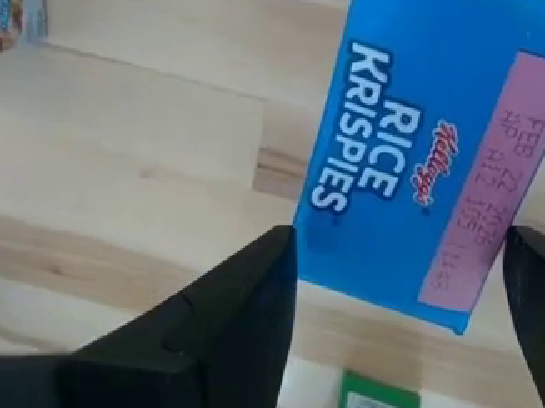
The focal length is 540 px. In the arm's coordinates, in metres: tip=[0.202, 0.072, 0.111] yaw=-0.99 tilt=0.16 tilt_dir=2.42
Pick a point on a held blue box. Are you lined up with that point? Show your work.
Held blue box: pixel (447, 172)
Spot straight below the gripper: (406, 249)
Gap right in the image: about 0.007 m
Gap up in the image: about 0.017 m
Image right, in the arm's axes = (cos(yaw), sin(yaw)) = (cos(-0.99), sin(-0.99)) = (0.549, -0.836)
Image up, in the arm's axes = (-sin(yaw), cos(yaw)) = (0.836, 0.549)
Move = gap right * image right + gap up * image up = 0.007 * (0.549, -0.836) + 0.017 * (0.836, 0.549) = (0.018, 0.003) m
New position = tip + move = (0.202, 0.072) + (0.018, 0.003) = (0.220, 0.075) m
Length of the move = sqrt(0.018^2 + 0.003^2) = 0.018 m
Lined up (within 0.02 m)? 0.018 < 0.02, so yes
